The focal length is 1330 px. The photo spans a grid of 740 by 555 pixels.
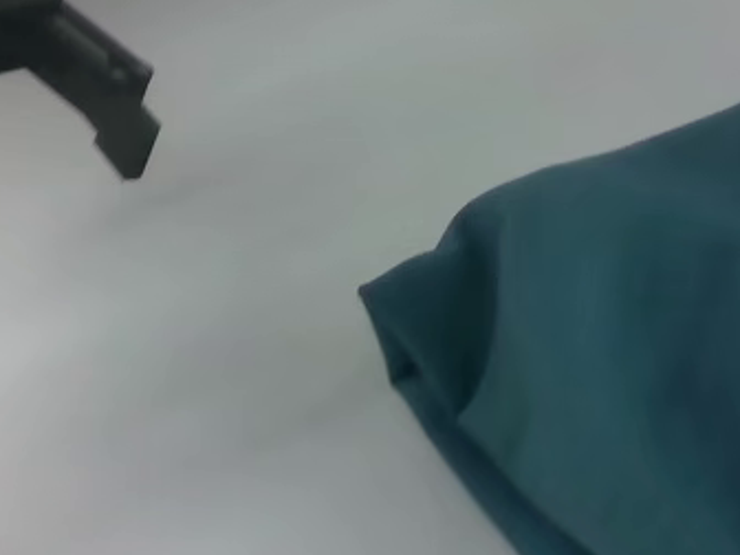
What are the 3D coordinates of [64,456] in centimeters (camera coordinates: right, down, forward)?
(-11.7, 6.9, 51.1)

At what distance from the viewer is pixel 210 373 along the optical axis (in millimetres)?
525

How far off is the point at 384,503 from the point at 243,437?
70mm

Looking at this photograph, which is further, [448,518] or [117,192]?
[117,192]

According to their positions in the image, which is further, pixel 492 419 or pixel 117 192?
pixel 117 192

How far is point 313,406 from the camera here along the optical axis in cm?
49.4

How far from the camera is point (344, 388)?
49.6cm

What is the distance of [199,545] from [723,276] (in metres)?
0.206

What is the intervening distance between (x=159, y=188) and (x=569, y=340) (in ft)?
0.800

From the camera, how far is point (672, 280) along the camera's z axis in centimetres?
47.3

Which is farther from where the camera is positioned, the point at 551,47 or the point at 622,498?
the point at 551,47

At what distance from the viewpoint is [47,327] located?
1.886 ft

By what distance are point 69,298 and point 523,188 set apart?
207mm

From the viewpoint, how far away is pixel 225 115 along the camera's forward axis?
66.6 cm

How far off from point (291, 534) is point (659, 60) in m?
0.284

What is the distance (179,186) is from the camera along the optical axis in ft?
2.067

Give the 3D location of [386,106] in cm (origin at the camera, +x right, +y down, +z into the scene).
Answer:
(0.8, -8.1, 63.4)

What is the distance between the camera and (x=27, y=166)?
0.678 m

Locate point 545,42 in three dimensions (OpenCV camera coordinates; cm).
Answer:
(8.3, -11.2, 63.7)

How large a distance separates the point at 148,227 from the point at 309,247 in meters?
0.086

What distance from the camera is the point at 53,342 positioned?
56.5 cm
